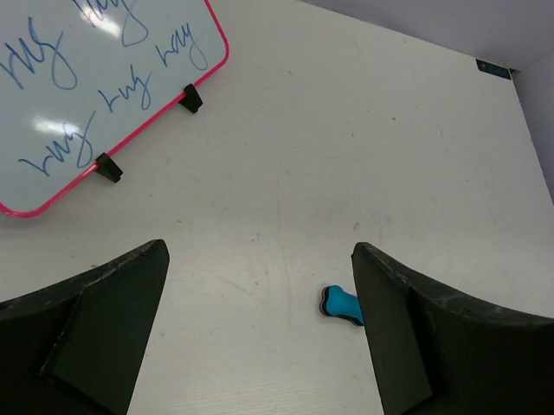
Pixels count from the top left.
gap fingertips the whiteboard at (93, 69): 32.5 cm.
